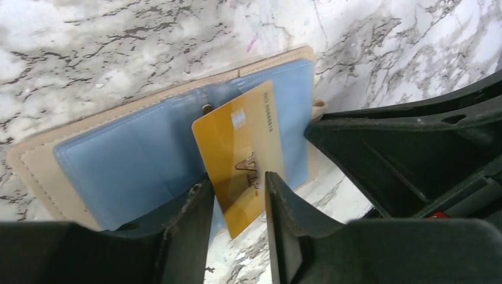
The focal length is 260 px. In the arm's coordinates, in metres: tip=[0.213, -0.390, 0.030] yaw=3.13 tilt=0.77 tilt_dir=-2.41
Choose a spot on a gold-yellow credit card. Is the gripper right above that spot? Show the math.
Gold-yellow credit card: pixel (240, 139)
Going straight down, the gripper lands at: (240, 177)
Offset right in the image ~ 0.001 m
Offset up in the image ~ 0.023 m
Image right, in the arm's axes = (cos(yaw), sin(yaw)) = (cos(3.13), sin(3.13)) = (-1.000, 0.012)
Image up, in the arm's axes = (-sin(yaw), cos(yaw)) = (-0.012, -1.000)
Move = offset right * image right + offset up * image up = 0.001 * (-1.000, 0.012) + 0.023 * (-0.012, -1.000) = (-0.001, -0.023) m
Target = tip + move = (0.213, -0.390) + (-0.001, -0.023) = (0.212, -0.413) m
Distance to move = sqrt((-0.001)**2 + (-0.023)**2) = 0.023 m
Lined up (within 0.02 m)? 0.023 >= 0.02, so no
